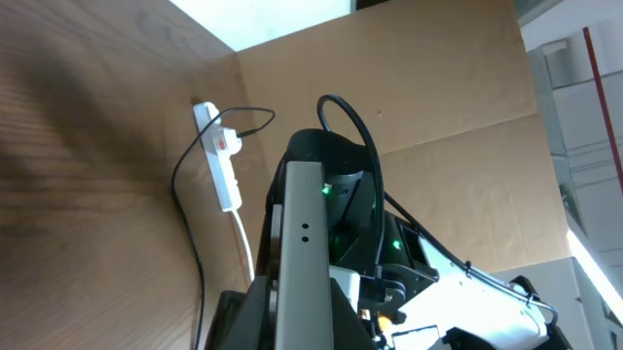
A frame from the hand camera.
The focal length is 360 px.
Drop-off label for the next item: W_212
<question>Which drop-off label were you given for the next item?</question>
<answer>W_212</answer>
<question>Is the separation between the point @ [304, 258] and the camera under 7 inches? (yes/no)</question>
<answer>Yes</answer>
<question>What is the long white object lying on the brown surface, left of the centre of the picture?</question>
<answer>A power strip</answer>
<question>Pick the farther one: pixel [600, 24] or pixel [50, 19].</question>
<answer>Pixel [600, 24]</answer>
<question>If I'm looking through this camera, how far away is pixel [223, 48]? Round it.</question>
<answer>38 inches</answer>
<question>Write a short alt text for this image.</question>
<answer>Tilted view of a wooden surface and robot hardware</answer>
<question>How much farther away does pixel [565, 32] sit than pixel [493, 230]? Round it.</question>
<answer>61 inches</answer>
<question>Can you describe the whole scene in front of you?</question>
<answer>The view is tilted, with a brown wood-grain surface on the left where a white power strip has a black cable running from it. A large plain tan panel stands behind it, and black and grey hardware with small green lights and cables fills the lower middle. On the right there are white areas, a bright strip of light and a thin red line.</answer>
